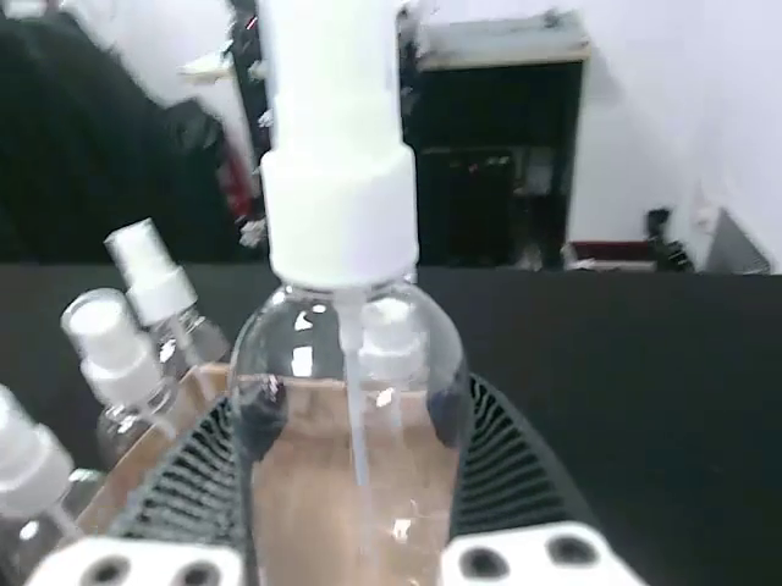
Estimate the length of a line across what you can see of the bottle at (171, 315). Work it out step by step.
True size ≈ 7.4 cm
Edges: (119, 230), (201, 364)
Size in the image = sqrt((201 - 119)^2 + (364 - 230)^2) = 157 px
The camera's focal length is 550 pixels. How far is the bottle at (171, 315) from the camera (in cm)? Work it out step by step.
Distance from the camera = focal length * true size / size in the image = 550 * 7.4 / 157 = 25.9 cm
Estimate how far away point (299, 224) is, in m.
0.087
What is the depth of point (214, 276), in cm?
43.4
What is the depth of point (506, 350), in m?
0.347
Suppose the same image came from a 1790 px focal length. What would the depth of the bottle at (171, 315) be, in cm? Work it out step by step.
Distance from the camera = focal length * true size / size in the image = 1790 * 7.4 / 157 = 84.4 cm
